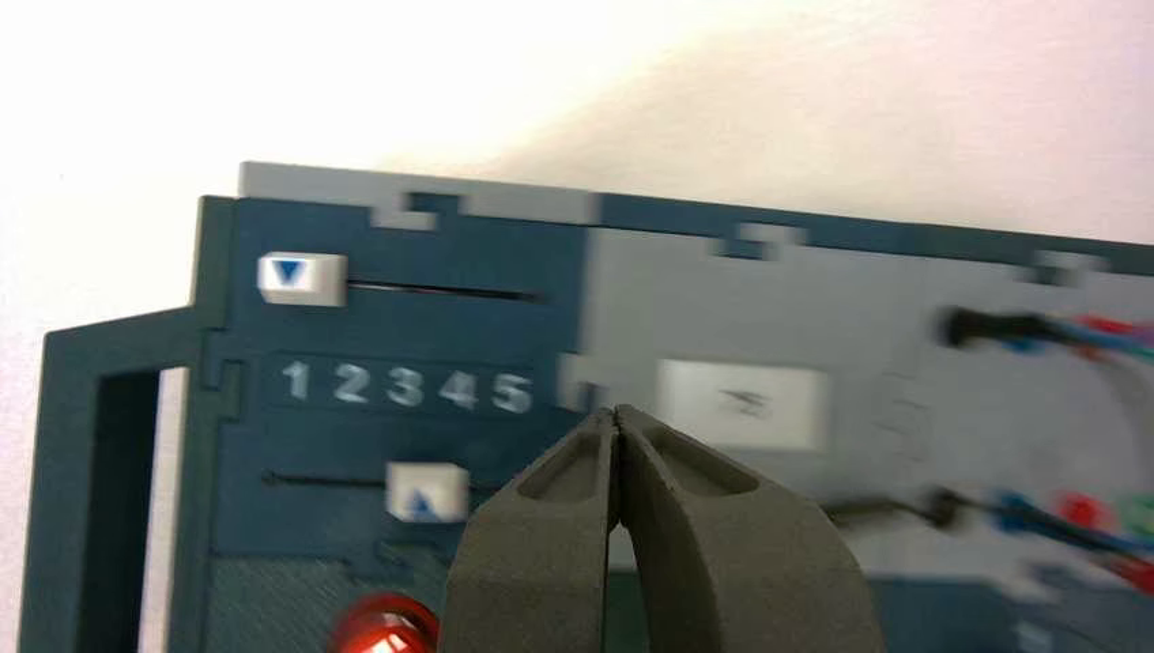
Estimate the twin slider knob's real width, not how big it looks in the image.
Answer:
2.2 cm.
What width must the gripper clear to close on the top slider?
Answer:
1.4 cm.
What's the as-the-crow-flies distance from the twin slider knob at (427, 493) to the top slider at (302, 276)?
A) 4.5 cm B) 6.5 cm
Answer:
B
